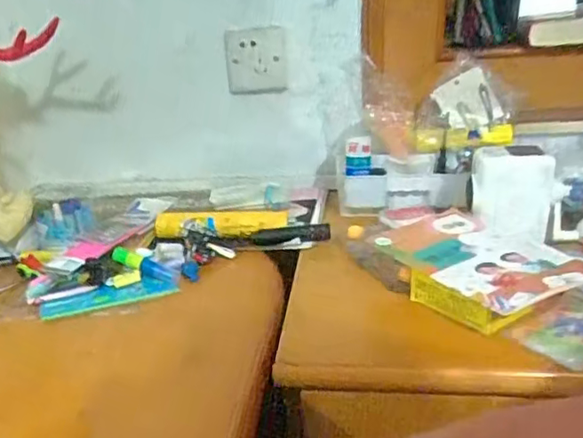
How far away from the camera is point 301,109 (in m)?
0.90

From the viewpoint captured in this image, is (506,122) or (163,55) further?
(163,55)

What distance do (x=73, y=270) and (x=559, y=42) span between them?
703mm

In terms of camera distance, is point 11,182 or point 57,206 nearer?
point 57,206

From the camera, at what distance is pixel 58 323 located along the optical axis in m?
0.59

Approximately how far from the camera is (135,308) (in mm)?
625

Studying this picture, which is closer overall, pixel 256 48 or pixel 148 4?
pixel 256 48

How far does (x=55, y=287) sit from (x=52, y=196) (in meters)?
0.15

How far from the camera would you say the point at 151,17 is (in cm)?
103.5

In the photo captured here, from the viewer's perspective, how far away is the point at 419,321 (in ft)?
1.92

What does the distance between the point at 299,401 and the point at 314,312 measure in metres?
0.12

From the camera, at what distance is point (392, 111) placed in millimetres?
775

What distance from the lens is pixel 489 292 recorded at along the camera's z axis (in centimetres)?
51.8

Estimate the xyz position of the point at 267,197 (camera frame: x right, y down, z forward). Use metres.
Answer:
(-0.034, -0.030, 0.817)

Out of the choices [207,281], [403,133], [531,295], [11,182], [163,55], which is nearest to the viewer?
[531,295]

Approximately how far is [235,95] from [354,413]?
1.949 ft

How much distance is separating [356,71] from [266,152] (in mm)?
286

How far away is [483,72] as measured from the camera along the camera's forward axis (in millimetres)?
792

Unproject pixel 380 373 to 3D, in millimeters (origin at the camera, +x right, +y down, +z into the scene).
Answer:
(78, 135, 507)

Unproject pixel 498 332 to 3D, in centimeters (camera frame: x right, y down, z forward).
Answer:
(18.3, 10.1, 52.5)

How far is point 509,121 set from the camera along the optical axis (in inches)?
32.07

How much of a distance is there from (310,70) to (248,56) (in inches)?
3.70

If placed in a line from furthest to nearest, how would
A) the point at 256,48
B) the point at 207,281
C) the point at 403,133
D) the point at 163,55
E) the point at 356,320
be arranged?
the point at 163,55, the point at 256,48, the point at 403,133, the point at 207,281, the point at 356,320
